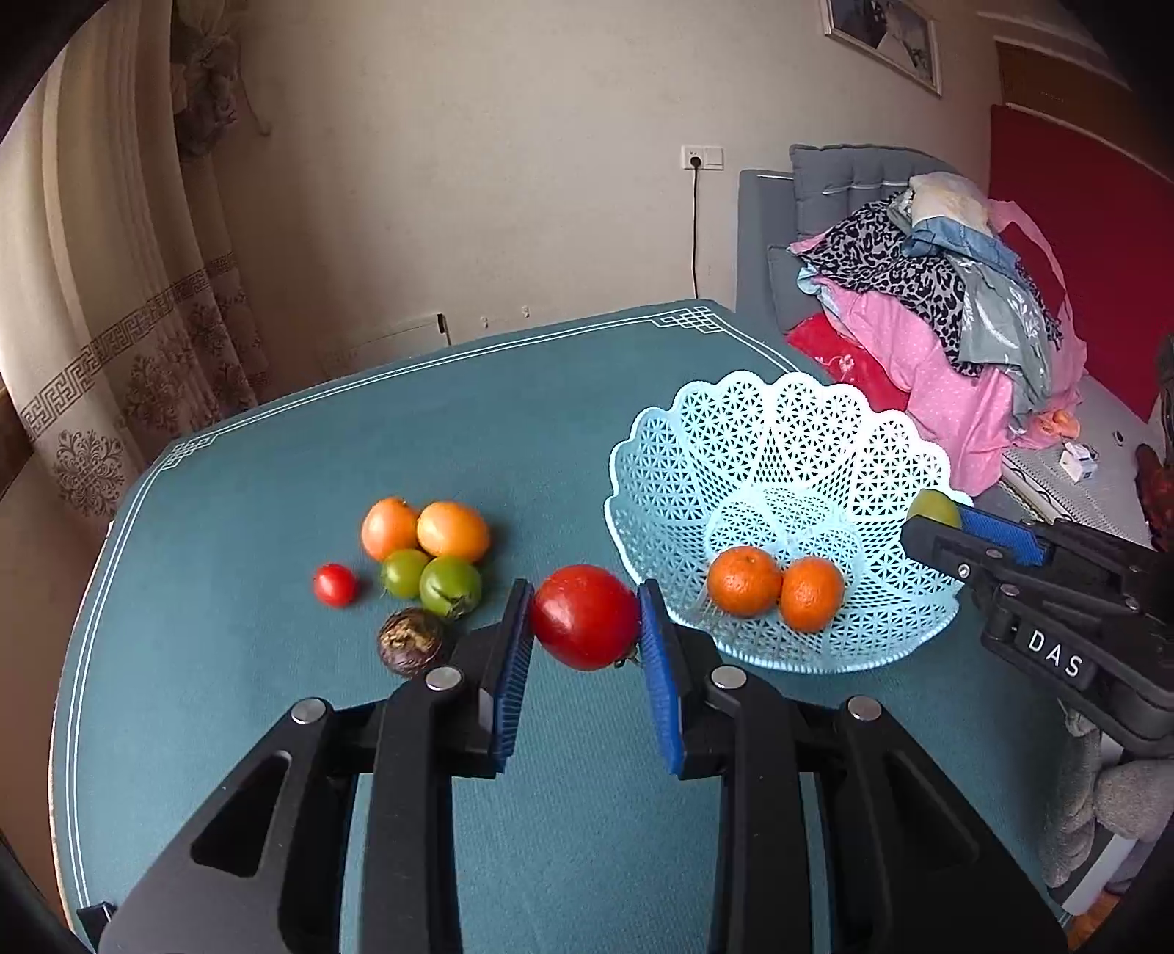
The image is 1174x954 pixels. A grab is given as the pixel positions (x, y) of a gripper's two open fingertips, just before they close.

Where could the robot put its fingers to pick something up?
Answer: [[309, 587], [373, 596]]

